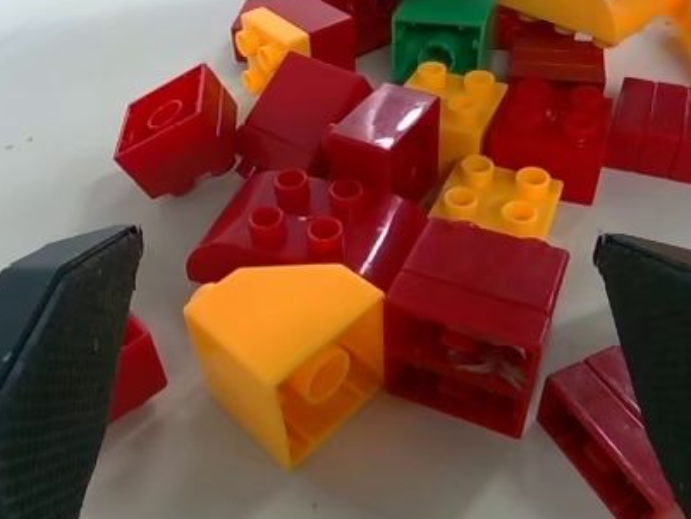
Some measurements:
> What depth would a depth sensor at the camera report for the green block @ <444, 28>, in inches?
8.8 inches
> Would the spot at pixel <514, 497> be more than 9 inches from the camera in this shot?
No
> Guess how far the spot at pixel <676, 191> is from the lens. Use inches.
8.0 inches
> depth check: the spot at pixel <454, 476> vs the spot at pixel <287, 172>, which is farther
The spot at pixel <287, 172>
